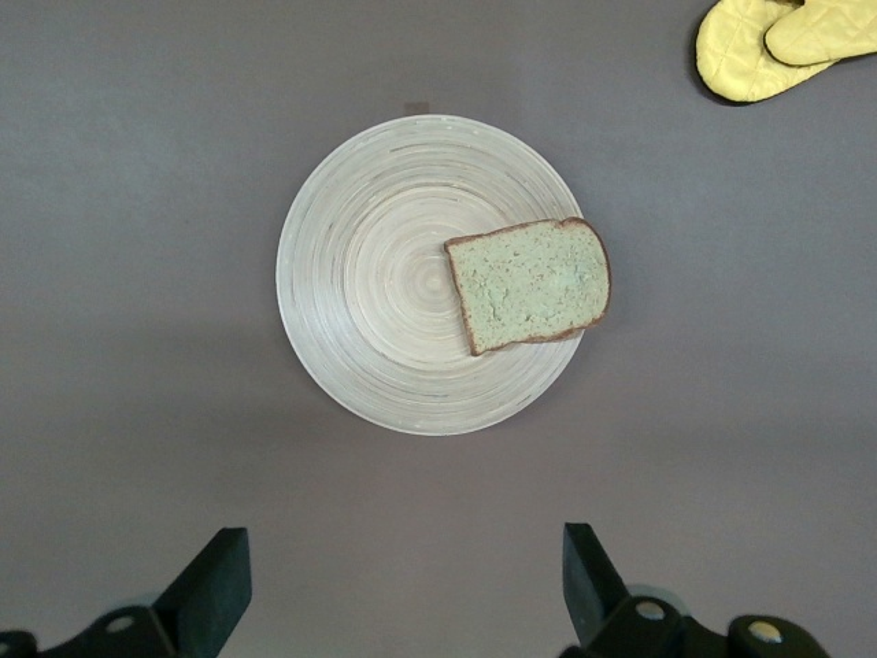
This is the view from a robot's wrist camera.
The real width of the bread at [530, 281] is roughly 14 cm.
